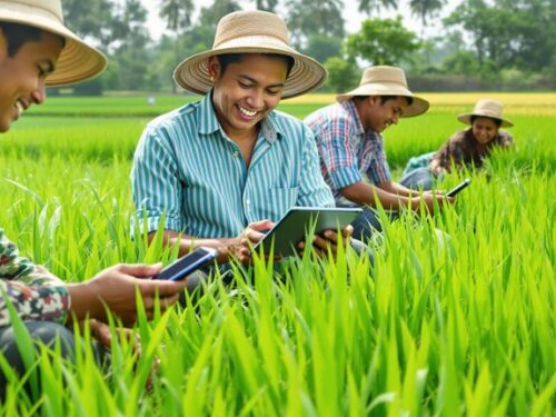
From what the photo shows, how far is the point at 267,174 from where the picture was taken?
2.58m

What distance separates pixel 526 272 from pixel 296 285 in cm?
44

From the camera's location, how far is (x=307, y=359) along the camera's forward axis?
1319 mm

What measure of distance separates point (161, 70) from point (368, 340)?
58945 millimetres

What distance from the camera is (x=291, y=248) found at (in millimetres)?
2052

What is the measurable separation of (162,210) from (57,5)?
990 mm

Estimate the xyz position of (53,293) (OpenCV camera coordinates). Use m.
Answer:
(-0.36, 0.14, 1.29)

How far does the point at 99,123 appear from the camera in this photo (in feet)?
48.6

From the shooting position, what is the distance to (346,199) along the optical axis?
12.0 ft

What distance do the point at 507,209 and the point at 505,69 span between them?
46.6 m

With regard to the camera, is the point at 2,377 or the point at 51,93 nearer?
the point at 2,377

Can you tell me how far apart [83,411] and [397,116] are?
3.22m

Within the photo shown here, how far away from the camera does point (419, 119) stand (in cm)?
1476

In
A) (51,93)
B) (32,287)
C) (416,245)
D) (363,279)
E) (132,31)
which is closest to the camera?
(32,287)

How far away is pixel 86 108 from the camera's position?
2524cm

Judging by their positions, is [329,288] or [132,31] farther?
[132,31]

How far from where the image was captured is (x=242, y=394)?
3.81ft

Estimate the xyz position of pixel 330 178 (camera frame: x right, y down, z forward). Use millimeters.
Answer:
(230, -131, 3541)

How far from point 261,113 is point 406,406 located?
1.59m

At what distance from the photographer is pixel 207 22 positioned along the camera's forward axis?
6531 centimetres

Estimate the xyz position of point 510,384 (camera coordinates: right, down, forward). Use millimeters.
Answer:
(301, 227, 1064)

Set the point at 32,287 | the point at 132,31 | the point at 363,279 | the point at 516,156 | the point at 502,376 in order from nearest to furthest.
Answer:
1. the point at 502,376
2. the point at 32,287
3. the point at 363,279
4. the point at 516,156
5. the point at 132,31

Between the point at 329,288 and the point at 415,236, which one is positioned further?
the point at 415,236
